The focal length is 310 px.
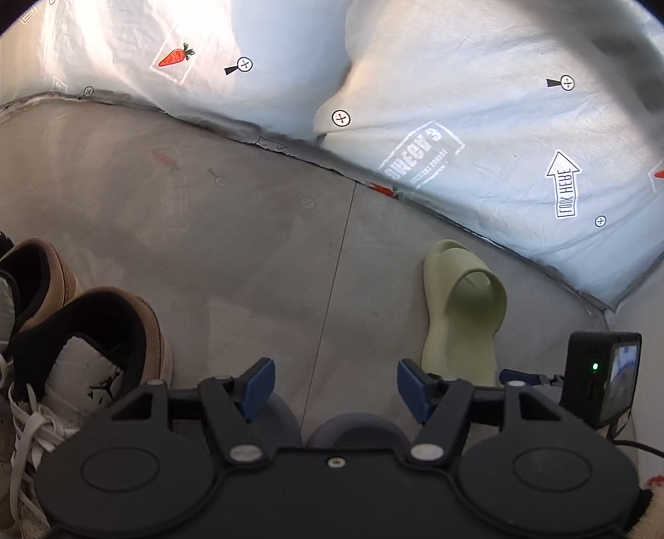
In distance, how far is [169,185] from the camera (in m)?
0.352

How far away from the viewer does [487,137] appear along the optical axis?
418mm

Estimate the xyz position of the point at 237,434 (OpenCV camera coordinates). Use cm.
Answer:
(-2.4, 3.5, 6.5)

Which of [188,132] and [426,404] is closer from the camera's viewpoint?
[426,404]

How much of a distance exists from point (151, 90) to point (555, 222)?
0.816m

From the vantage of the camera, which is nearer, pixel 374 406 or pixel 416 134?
pixel 374 406

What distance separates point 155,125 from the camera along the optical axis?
0.422 meters

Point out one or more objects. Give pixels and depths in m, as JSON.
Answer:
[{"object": "white printed sheet", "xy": [457, 104], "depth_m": 0.389}, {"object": "floor", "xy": [249, 249], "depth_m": 0.336}]

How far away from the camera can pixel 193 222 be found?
1.080ft

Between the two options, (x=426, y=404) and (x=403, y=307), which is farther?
(x=403, y=307)

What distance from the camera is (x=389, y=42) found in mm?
333

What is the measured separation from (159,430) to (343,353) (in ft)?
0.803

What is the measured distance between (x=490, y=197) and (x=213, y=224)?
0.458m

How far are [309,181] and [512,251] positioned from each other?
0.437 meters

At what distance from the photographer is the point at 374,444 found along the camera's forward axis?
21.7 cm

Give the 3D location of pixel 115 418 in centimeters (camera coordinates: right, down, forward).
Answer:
(-6.3, 3.7, 6.5)

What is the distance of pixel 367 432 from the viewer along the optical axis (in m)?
0.220

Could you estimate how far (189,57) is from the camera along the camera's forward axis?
1.242 ft
